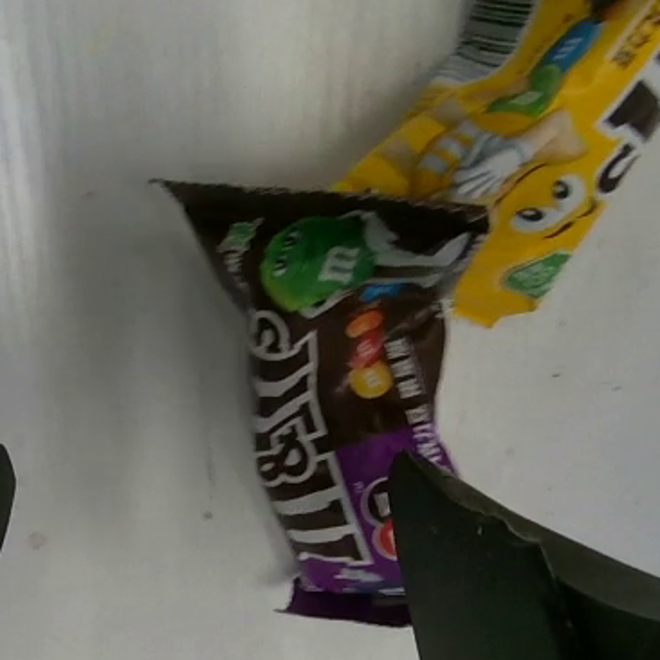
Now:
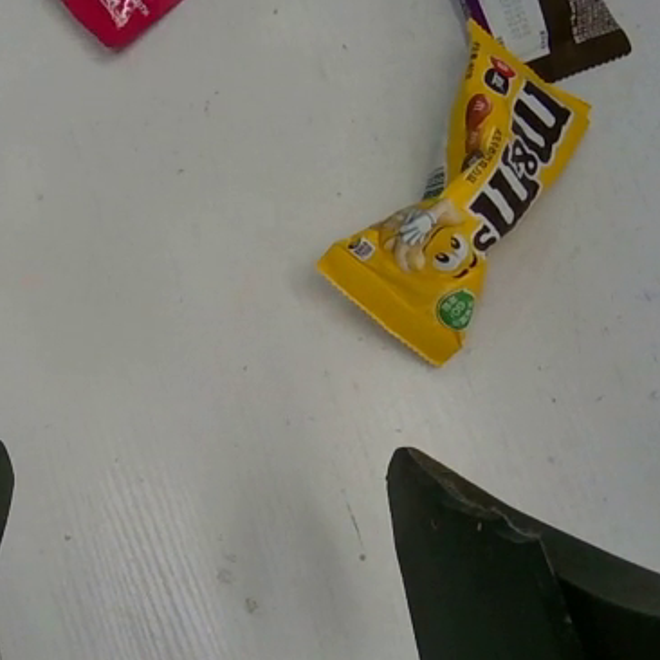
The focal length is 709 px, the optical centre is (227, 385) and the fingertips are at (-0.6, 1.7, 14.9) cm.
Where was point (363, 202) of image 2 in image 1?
out of view
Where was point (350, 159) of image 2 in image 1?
out of view
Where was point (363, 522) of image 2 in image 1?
[222, 468]
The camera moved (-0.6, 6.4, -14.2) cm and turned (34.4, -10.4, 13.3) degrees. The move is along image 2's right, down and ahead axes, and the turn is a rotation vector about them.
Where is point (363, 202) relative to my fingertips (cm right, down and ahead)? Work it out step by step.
Same point in image 1: out of view, so can't triangulate
Depth: about 30.4 cm
Right of the camera = (x - centre x) * depth / focal length = (363 - 227) * 30.4 / 709 = 5.8 cm
Down from the camera = (y - centre y) * depth / focal length = (202 - 385) * 30.4 / 709 = -7.8 cm
Offset = (right, down, depth) - fingertips = (5.8, -7.8, 30.4) - (-0.6, 1.7, 14.9) = (6.4, -9.5, 15.5) cm
Is that point where the fingertips would close? no
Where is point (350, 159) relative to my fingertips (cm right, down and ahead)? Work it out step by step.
Same point in image 1: out of view, so can't triangulate
Depth: about 30.8 cm
Right of the camera = (x - centre x) * depth / focal length = (350 - 227) * 30.8 / 709 = 5.3 cm
Down from the camera = (y - centre y) * depth / focal length = (159 - 385) * 30.8 / 709 = -9.8 cm
Offset = (right, down, depth) - fingertips = (5.3, -9.8, 30.8) - (-0.6, 1.7, 14.9) = (5.9, -11.5, 15.9) cm
Is that point where the fingertips would close? no
